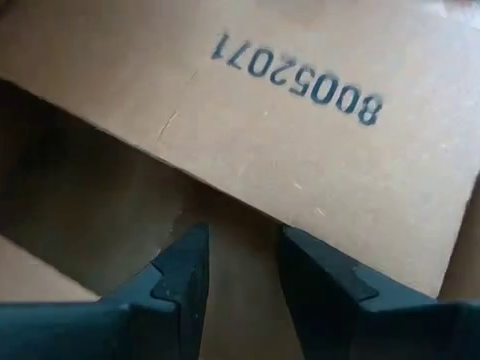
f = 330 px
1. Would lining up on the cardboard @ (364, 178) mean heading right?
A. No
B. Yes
B
